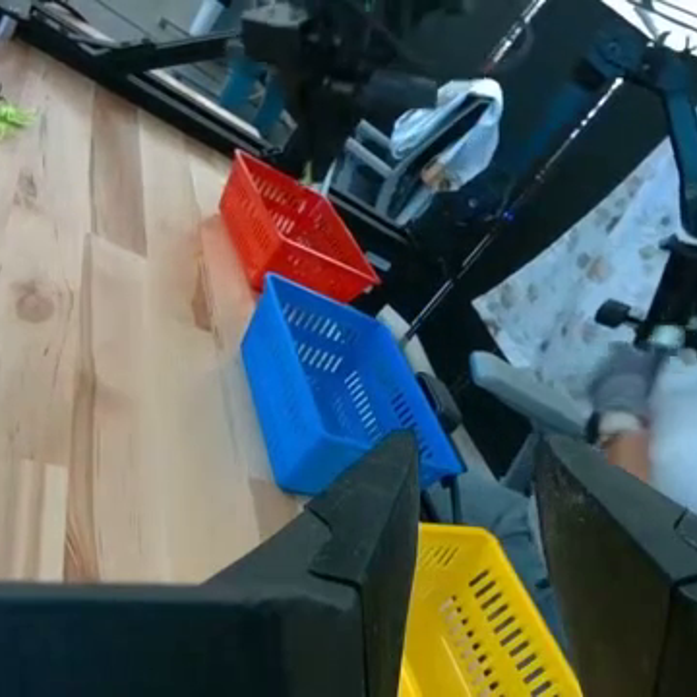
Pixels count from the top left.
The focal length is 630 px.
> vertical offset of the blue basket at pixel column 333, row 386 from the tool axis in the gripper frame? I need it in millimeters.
down by 132 mm
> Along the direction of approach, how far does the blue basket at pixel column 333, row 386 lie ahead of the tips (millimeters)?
roughly 349 mm
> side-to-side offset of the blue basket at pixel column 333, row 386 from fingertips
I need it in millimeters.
left by 83 mm
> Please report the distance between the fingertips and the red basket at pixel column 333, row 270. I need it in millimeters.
roughly 450 mm
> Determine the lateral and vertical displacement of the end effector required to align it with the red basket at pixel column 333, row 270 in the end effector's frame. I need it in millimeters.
left by 92 mm, down by 61 mm
